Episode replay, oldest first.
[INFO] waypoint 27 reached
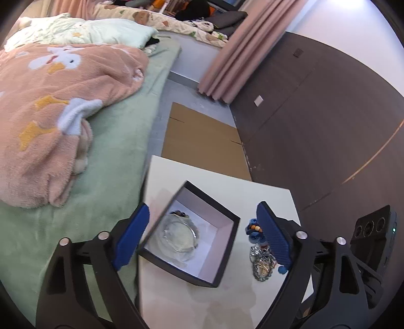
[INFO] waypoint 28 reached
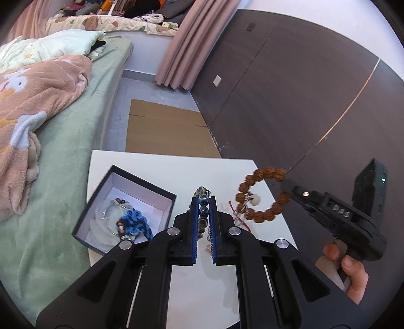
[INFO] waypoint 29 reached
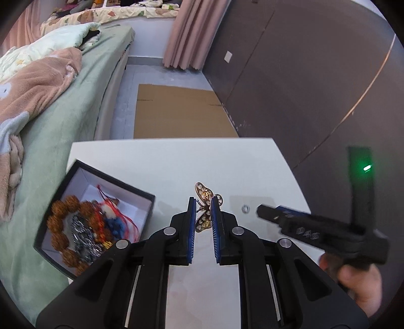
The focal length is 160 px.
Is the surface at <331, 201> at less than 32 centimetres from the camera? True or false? False.
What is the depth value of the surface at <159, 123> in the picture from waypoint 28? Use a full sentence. From the look of it, the surface at <159, 123> in the picture from waypoint 28 is 113.3 centimetres from the camera.
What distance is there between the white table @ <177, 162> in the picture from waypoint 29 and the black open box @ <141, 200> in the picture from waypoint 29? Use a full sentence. Measured in 3D, the distance from the white table @ <177, 162> in the picture from waypoint 29 to the black open box @ <141, 200> in the picture from waypoint 29 is 10.3 centimetres.
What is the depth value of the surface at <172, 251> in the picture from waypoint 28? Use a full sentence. From the look of it, the surface at <172, 251> in the picture from waypoint 28 is 6.6 centimetres from the camera.
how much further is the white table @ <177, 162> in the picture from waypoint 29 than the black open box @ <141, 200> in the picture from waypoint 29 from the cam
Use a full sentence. With the black open box @ <141, 200> in the picture from waypoint 29 set to zero depth, the white table @ <177, 162> in the picture from waypoint 29 sits at 8.9 centimetres.
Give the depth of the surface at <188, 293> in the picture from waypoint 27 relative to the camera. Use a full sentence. The surface at <188, 293> in the picture from waypoint 27 lies at roughly 17.0 centimetres from the camera.
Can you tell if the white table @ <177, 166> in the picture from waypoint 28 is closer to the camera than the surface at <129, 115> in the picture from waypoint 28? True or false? True.
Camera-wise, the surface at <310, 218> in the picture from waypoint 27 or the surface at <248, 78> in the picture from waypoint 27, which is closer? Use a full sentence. Weighing the surface at <310, 218> in the picture from waypoint 27 against the surface at <248, 78> in the picture from waypoint 27 for camera distance, the nearer is the surface at <310, 218> in the picture from waypoint 27.
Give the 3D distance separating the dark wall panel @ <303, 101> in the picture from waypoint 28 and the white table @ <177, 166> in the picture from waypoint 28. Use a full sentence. The dark wall panel @ <303, 101> in the picture from waypoint 28 and the white table @ <177, 166> in the picture from waypoint 28 are 73.8 centimetres apart.
